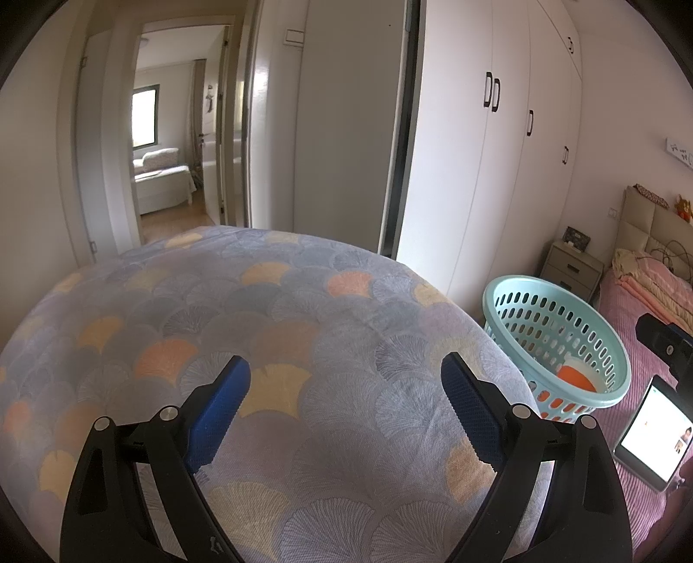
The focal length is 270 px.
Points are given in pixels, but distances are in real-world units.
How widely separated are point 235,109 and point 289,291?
1.083m

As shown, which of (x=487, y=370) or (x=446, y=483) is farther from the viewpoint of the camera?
(x=487, y=370)

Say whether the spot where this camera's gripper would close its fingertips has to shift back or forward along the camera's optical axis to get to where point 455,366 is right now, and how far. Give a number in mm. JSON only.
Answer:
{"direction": "back", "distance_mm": 36}

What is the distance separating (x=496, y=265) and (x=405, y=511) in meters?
1.299

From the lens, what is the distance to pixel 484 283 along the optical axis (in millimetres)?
1183

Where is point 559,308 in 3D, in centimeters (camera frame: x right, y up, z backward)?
(38.4, -3.9, -36.7)

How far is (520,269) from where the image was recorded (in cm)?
146.8

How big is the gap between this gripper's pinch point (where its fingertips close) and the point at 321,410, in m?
0.057

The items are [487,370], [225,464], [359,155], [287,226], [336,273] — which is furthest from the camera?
[287,226]

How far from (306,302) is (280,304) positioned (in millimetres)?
25

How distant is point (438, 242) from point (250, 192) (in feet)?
2.350

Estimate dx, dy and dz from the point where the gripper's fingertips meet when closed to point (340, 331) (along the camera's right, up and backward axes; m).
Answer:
(-0.005, -0.004, -0.094)

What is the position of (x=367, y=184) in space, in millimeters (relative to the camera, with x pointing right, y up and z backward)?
(54, 264, -657)

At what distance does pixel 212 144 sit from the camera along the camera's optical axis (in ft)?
6.919

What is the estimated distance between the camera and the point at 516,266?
4.575 feet

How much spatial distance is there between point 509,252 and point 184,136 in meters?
5.219

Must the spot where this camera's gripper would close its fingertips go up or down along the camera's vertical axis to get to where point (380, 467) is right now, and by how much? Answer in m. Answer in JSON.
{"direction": "down", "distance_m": 0.070}

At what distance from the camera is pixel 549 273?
165.7 cm

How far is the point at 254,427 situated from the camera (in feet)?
0.465

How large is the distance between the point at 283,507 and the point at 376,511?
4.9 cm

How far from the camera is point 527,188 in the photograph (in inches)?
40.33

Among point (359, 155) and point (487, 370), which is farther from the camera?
point (359, 155)

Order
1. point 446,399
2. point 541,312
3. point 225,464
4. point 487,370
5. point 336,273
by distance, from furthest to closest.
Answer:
point 541,312 > point 336,273 > point 487,370 > point 446,399 > point 225,464

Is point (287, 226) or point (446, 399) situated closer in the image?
point (446, 399)

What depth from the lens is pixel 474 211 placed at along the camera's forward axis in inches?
31.91

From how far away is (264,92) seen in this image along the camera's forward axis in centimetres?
76.1

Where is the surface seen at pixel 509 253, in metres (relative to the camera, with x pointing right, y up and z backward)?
(0.865, 0.175, -1.221)
